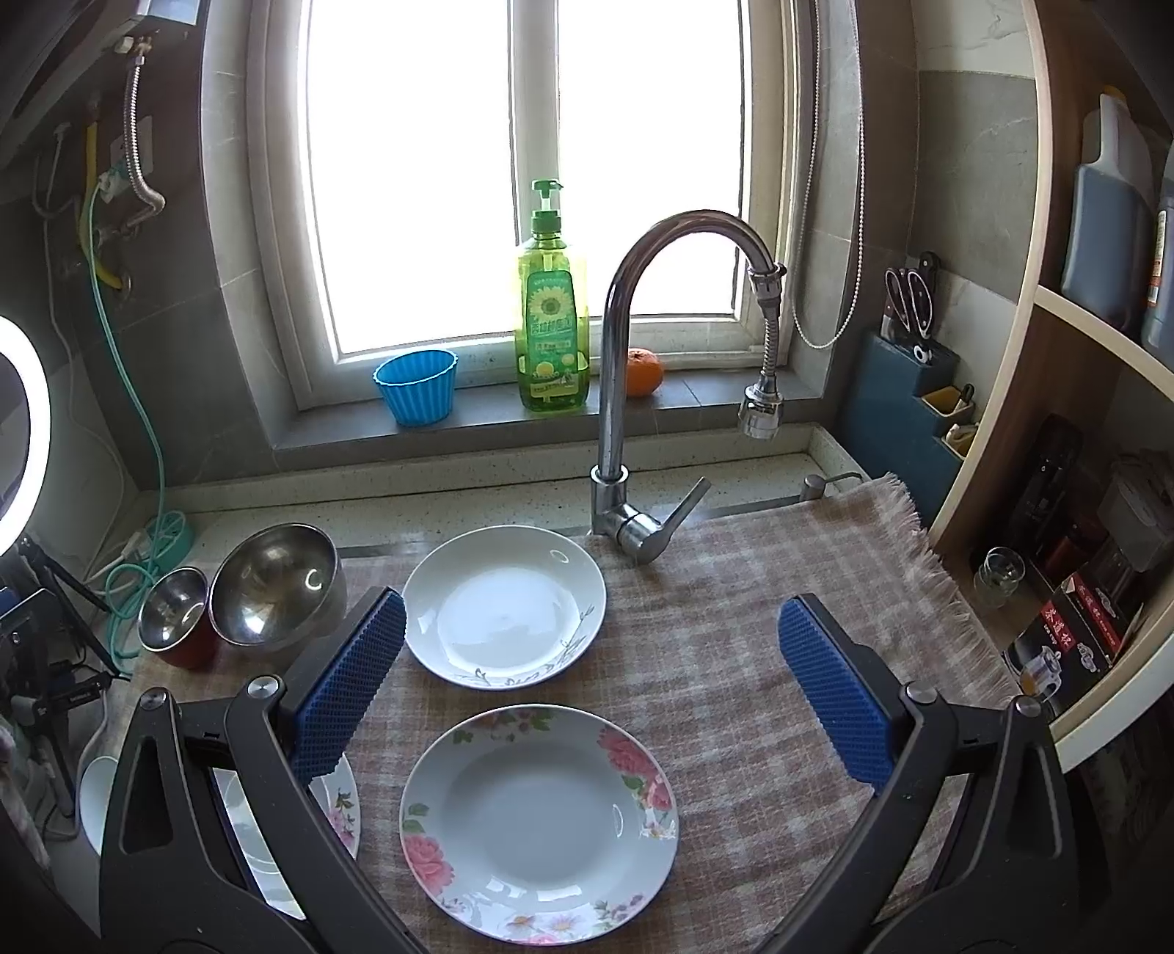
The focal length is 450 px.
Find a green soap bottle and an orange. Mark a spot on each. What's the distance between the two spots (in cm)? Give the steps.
Green soap bottle: pixel (552, 326), depth ≈ 50.4 cm
Orange: pixel (646, 372), depth ≈ 57.4 cm
Gap in the image plane ≈ 12.3 cm
Depth gap = 57.4 - 50.4 = 7.0 cm
Straight-line distance = sqrt(gap in the image plane^2 + depth gap^2) = sqrt(12.3^2 + 7.0^2) = 14.2 cm
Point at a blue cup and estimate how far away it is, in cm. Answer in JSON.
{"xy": [409, 398], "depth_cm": 52.0}
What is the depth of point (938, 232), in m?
0.403
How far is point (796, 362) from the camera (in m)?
0.661
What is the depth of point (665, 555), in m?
0.448
